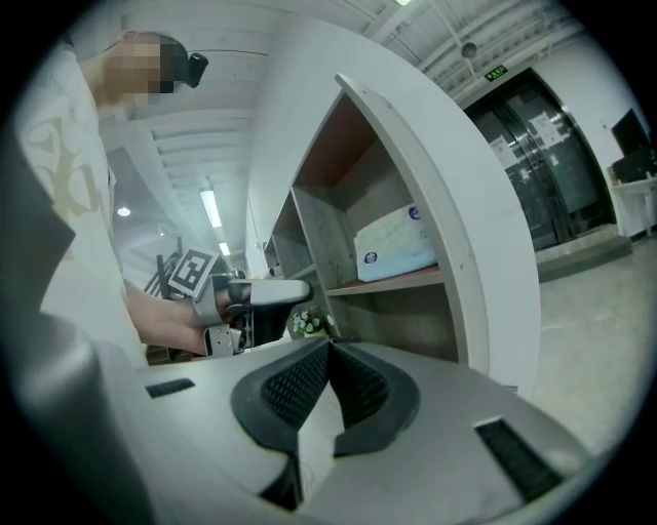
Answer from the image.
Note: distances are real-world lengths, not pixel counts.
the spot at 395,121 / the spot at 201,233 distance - 387.1 cm.
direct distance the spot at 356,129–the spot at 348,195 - 17.1 cm.
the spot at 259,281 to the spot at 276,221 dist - 41.1 cm.
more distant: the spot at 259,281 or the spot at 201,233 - The spot at 201,233.
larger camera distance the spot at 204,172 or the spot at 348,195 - The spot at 204,172.
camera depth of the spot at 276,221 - 54.6 cm.
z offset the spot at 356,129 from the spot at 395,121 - 6.2 cm.
